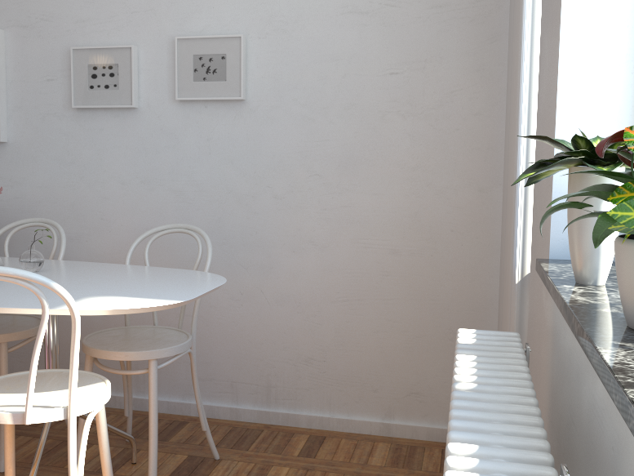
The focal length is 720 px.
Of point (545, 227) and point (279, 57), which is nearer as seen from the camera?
point (545, 227)

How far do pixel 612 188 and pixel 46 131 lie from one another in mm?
2852

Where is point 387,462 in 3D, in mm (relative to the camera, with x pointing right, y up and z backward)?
(276, -885, -2872)

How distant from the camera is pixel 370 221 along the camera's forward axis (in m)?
3.08

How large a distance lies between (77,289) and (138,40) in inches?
56.9

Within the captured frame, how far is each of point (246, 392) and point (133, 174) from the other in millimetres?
1121

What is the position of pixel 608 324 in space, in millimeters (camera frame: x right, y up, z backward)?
(443, -132, -1123)

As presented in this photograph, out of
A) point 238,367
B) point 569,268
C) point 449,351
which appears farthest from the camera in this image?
point 238,367

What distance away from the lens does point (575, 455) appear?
133cm

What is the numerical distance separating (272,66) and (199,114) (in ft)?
1.28

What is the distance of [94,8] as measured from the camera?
3.25m

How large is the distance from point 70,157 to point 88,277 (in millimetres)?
1087

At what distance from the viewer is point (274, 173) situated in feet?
10.3

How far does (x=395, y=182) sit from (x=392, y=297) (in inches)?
19.2

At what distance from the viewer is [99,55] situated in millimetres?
3219

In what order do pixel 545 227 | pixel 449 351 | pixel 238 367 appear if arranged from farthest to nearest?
pixel 238 367, pixel 449 351, pixel 545 227

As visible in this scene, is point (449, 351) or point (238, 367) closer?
point (449, 351)

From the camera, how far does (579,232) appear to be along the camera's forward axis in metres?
1.47

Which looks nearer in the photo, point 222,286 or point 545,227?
point 545,227

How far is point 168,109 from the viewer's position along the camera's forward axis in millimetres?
3224

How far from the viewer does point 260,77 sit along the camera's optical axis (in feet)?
10.2

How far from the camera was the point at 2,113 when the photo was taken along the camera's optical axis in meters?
3.37

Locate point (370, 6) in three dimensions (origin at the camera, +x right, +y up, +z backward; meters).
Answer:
(0.22, 0.96, -3.00)
